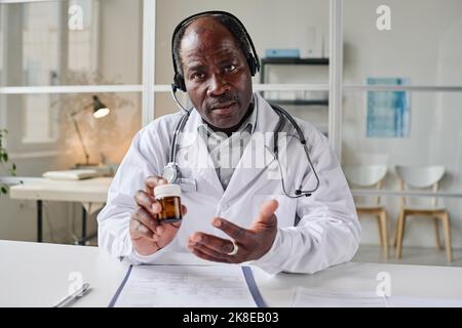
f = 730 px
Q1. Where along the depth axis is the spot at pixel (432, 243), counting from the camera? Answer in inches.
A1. 76.3 in

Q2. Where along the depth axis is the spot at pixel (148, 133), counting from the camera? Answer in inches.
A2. 64.5 in

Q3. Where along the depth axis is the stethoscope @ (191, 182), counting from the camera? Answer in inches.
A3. 60.4 in

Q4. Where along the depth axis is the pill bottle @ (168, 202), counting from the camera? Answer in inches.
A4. 48.4 in

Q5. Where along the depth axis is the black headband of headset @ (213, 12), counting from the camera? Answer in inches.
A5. 61.7 in

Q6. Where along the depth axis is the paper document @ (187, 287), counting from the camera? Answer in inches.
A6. 48.6 in

